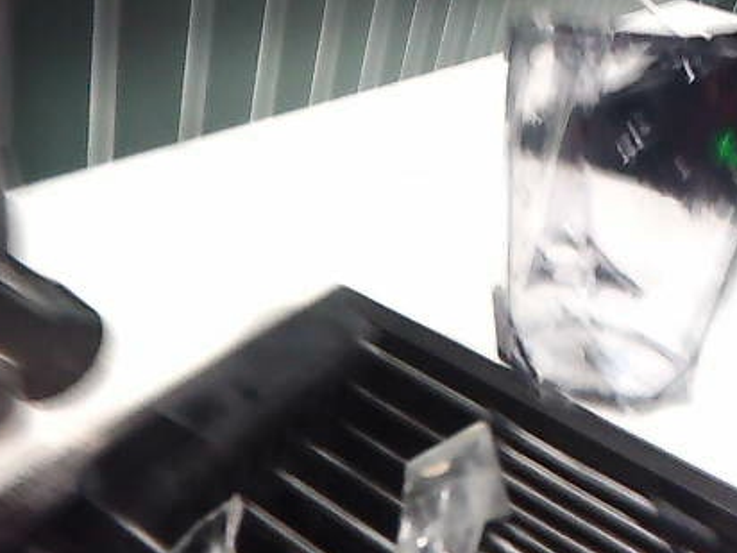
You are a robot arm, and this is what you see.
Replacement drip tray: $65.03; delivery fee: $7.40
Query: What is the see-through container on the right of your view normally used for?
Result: It is normally used for holding things inside it.
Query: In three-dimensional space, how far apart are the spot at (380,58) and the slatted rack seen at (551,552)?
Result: 447 millimeters
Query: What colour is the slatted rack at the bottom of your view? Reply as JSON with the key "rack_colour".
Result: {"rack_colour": "black"}
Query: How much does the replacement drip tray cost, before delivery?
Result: The replacement drip tray costs $65.03.
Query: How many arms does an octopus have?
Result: Eight arms.
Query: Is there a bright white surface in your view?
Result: Yes, there is.
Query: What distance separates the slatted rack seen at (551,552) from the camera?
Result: 472 millimeters
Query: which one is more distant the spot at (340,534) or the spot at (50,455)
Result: the spot at (340,534)
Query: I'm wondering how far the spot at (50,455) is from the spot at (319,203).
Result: 335 millimeters
